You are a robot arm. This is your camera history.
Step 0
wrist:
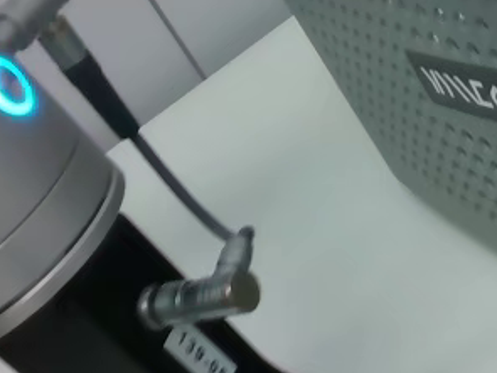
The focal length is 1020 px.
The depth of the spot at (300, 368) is 16.1 in.
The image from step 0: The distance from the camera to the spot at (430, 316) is 15.3 in.
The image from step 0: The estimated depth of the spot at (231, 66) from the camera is 27.0 in.
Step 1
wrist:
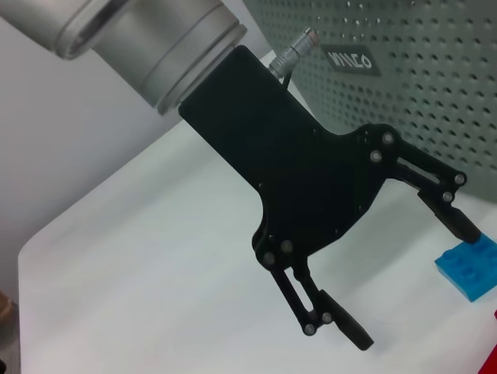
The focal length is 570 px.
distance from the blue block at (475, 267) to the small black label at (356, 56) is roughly 5.4 in
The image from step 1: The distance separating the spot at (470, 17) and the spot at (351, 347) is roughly 7.2 in.
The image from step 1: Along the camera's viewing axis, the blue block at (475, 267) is 11.8 in out.
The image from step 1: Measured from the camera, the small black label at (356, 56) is 13.2 in away.
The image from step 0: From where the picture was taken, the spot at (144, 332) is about 9.5 in away.
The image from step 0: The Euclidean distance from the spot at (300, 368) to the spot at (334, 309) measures 1.2 in.
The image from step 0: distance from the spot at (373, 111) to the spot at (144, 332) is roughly 7.5 in
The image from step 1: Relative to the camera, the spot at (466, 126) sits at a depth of 11.7 in.
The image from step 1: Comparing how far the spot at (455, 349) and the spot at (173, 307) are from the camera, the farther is the spot at (173, 307).
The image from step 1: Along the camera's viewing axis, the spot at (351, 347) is 12.6 in out.
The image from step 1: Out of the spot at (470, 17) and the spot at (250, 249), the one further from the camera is the spot at (250, 249).
